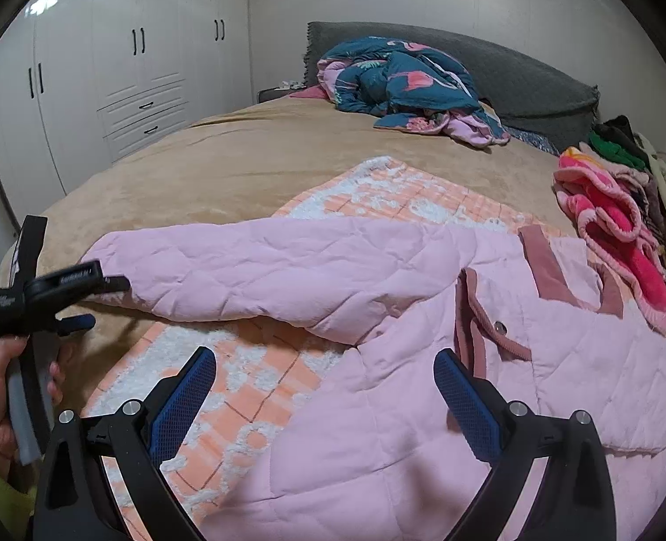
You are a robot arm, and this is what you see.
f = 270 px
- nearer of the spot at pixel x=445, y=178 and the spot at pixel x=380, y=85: The spot at pixel x=445, y=178.
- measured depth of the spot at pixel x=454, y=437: 153 mm.
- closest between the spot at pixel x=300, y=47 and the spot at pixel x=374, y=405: The spot at pixel x=374, y=405.
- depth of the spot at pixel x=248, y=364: 216 mm.
